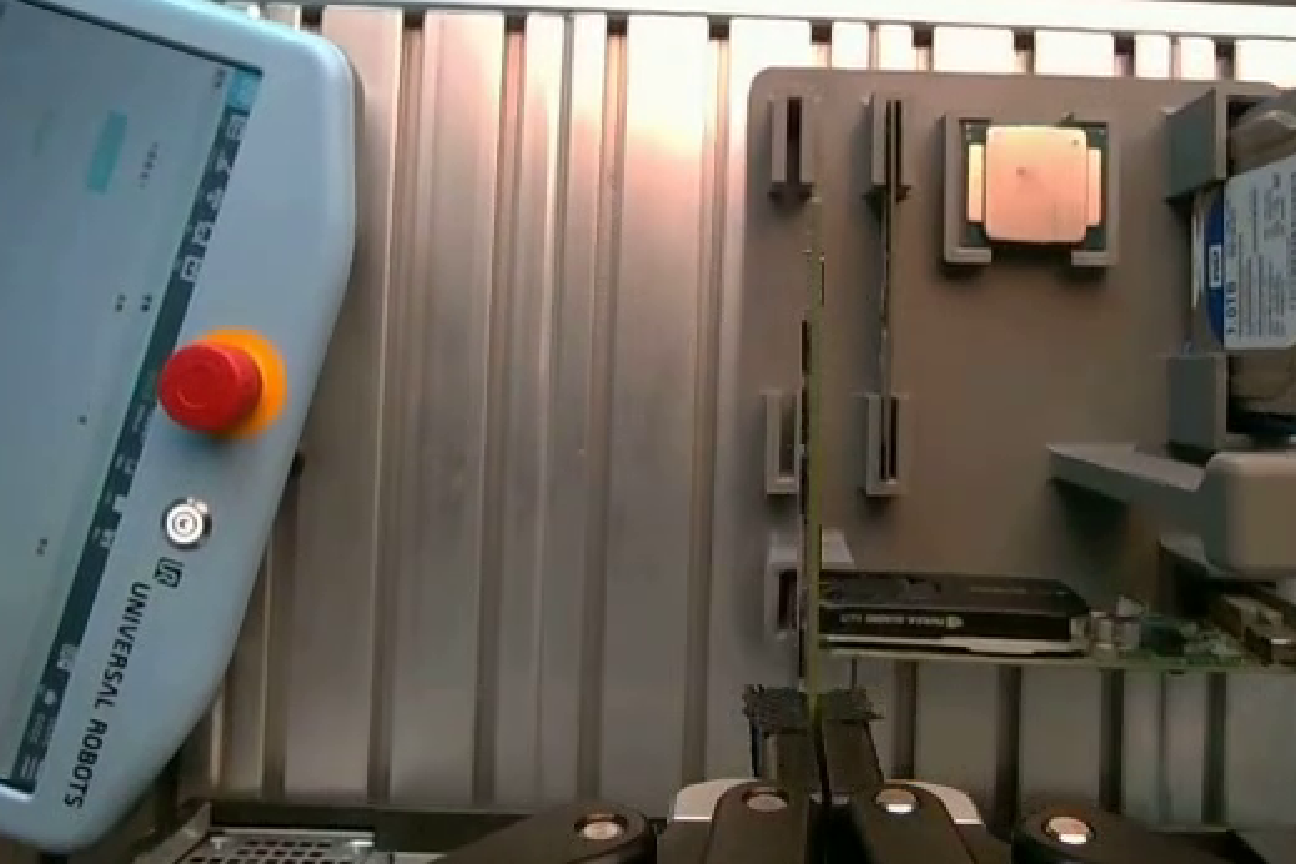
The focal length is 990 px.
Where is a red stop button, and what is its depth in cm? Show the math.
Pixel: (208, 388)
Edge pixels: (209, 343), (209, 433)
Size in the image = 433 - 343 = 90 px
Actual size ~ 2.9 cm
Depth = focal length * actual size / size in the image = 990 * 2.9 / 90 = 31.9 cm
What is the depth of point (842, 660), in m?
0.372
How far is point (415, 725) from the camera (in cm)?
36.8
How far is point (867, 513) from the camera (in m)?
0.366
